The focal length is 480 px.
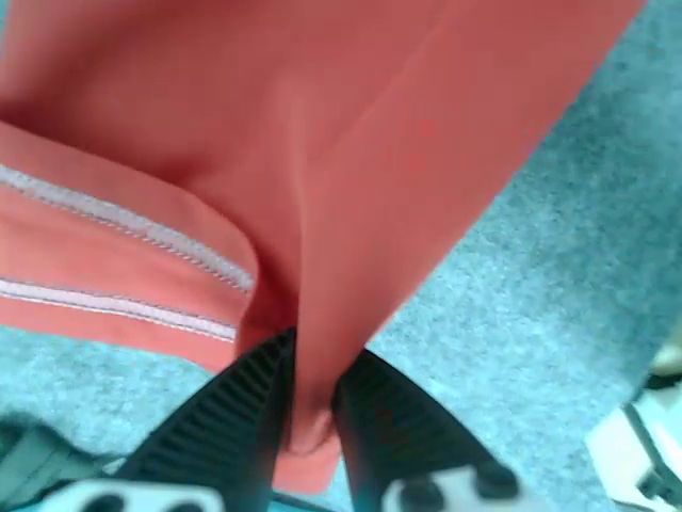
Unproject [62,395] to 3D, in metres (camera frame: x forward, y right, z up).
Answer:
(0.182, -0.105, -0.052)

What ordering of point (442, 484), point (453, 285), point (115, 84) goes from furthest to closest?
1. point (453, 285)
2. point (115, 84)
3. point (442, 484)

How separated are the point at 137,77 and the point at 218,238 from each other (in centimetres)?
5.0

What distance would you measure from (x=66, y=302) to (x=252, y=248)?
0.216ft

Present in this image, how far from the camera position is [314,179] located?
0.14 metres

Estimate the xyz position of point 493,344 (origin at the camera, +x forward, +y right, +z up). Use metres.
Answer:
(0.195, 0.063, -0.035)

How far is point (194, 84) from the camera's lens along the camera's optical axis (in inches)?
5.23

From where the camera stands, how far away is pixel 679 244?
0.608ft

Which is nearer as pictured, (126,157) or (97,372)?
(126,157)

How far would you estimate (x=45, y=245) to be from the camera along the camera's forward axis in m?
0.14

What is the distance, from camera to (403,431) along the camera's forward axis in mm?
93

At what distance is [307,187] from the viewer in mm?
146

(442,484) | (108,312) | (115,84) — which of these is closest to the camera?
(442,484)

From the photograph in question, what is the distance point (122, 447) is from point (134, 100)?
0.459 feet

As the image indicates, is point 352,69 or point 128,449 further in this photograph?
point 128,449

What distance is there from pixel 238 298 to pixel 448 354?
9.0 centimetres

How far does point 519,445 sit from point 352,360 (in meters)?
0.14

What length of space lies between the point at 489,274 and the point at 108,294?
13.4 centimetres

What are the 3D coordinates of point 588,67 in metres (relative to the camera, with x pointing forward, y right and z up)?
(0.146, 0.076, 0.057)

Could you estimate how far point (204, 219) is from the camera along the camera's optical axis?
0.483ft

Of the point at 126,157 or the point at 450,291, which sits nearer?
the point at 126,157

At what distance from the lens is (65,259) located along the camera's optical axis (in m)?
0.15

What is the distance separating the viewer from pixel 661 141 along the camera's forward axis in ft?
0.55
